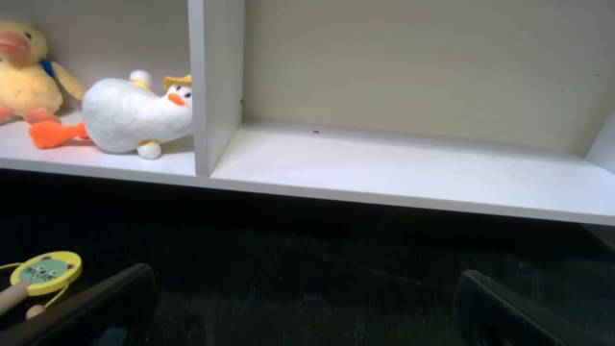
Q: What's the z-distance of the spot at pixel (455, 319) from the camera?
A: About 30 cm from the camera.
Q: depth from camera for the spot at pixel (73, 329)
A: Around 6 cm.
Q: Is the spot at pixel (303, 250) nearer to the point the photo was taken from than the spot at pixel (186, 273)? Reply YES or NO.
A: NO.
